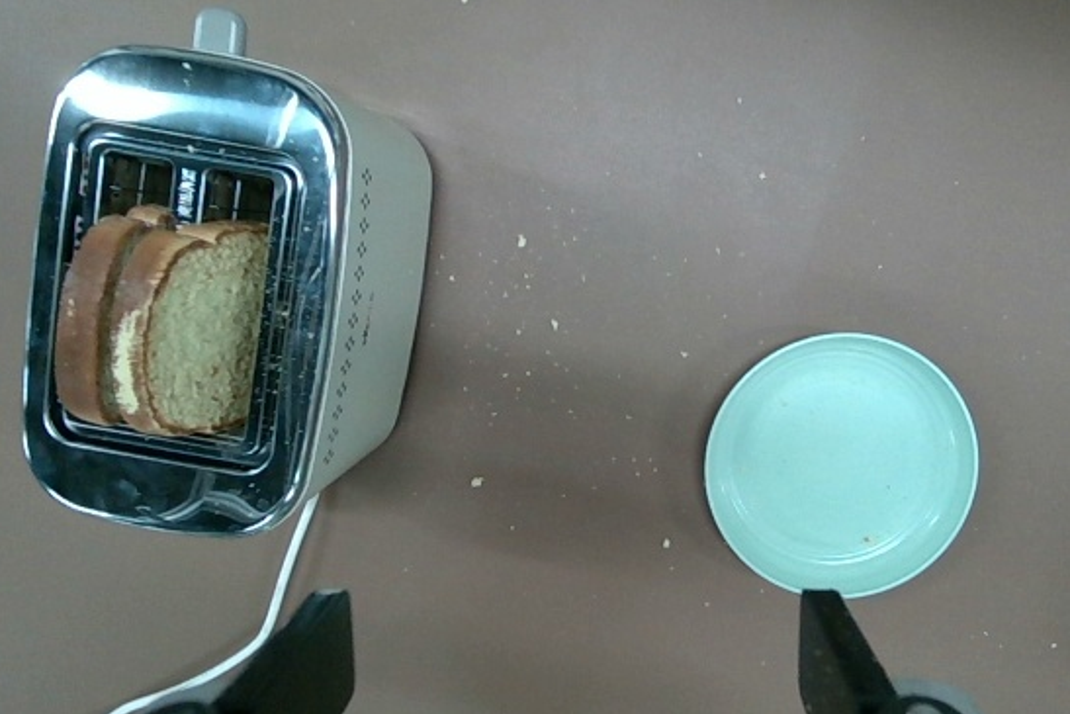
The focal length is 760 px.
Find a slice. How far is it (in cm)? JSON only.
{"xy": [186, 302], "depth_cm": 35.6}
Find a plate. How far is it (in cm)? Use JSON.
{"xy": [844, 439], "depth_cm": 56.3}
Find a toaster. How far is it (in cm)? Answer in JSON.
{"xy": [204, 133], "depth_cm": 37.2}
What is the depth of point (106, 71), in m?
0.37
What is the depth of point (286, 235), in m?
0.38
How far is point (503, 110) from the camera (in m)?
0.55
